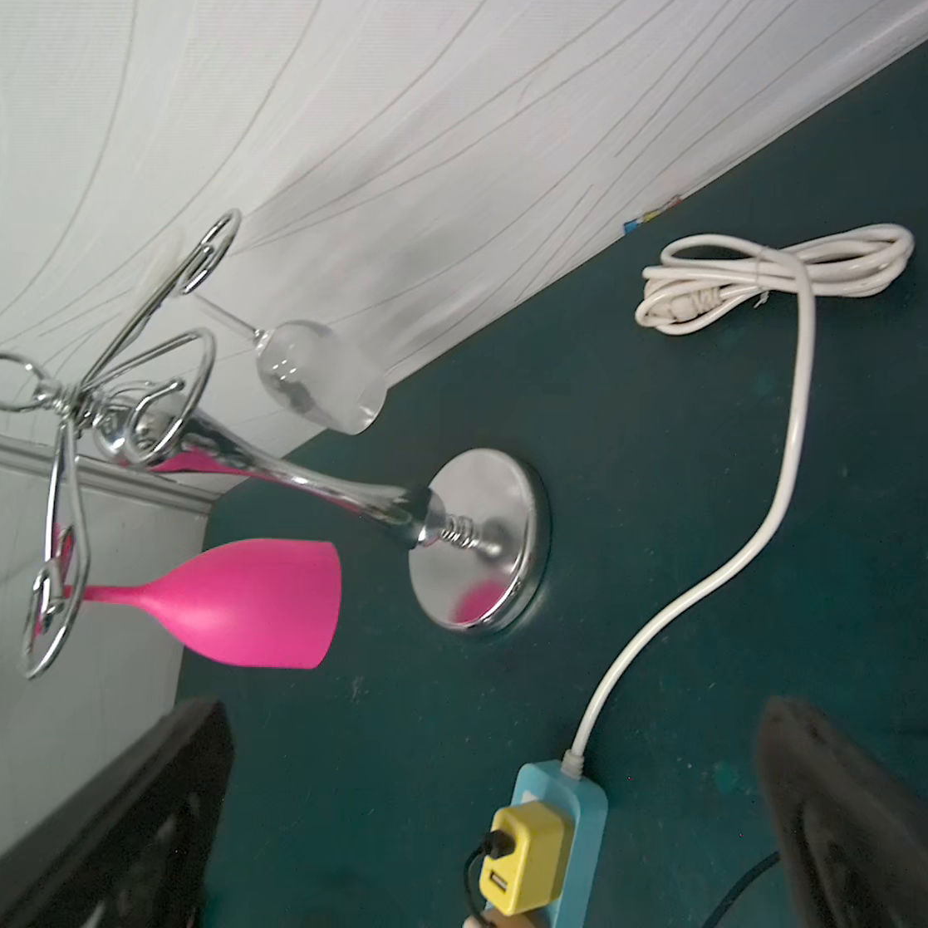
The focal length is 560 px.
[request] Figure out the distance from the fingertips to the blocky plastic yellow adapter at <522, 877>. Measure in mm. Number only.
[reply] 279
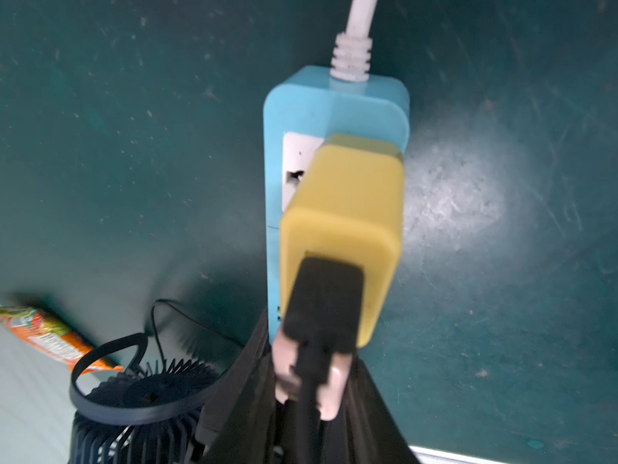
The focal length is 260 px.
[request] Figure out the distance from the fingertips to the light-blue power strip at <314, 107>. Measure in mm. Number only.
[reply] 88
